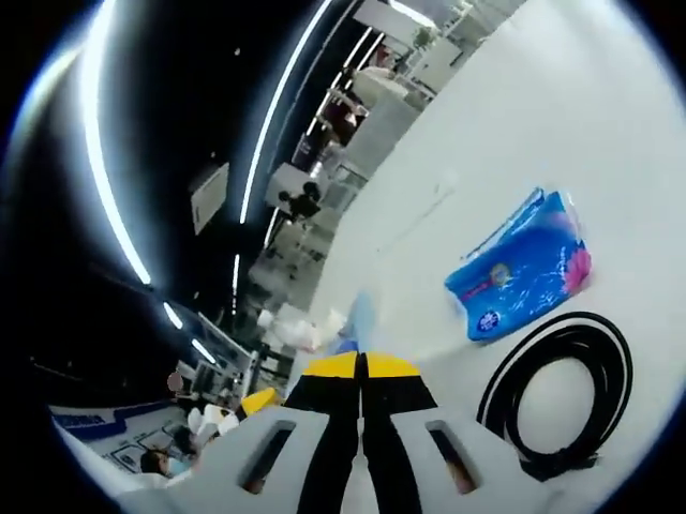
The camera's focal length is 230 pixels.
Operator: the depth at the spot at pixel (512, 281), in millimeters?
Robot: 160 millimeters.
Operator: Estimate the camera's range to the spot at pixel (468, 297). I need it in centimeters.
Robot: 18.7 centimeters.
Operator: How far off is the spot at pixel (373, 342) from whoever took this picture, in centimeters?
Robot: 34.4 centimeters.
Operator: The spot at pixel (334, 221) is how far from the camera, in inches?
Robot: 156.7 inches.
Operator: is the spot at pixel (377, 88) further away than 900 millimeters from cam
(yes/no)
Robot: Yes.
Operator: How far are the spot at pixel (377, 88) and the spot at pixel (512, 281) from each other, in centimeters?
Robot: 254.6 centimeters.
